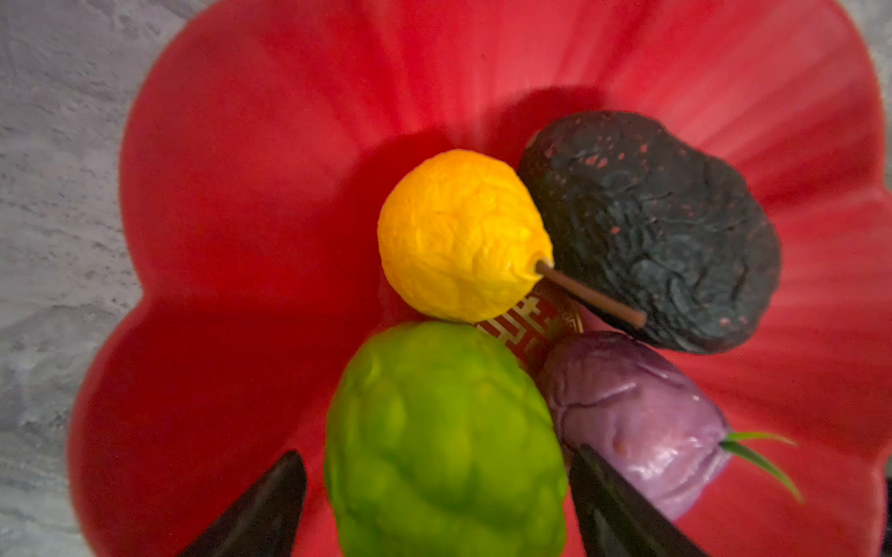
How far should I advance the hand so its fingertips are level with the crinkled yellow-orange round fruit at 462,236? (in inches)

Something like 0.6 inches.

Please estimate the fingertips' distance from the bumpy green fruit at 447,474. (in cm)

3.2 centimetres, roughly.

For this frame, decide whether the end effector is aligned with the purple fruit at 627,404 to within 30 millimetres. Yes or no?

No.

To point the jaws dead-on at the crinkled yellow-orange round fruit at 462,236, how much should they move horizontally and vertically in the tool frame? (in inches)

You'd move 0.3 inches to the right and 2.4 inches up.

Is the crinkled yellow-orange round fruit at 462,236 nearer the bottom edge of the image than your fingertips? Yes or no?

No.

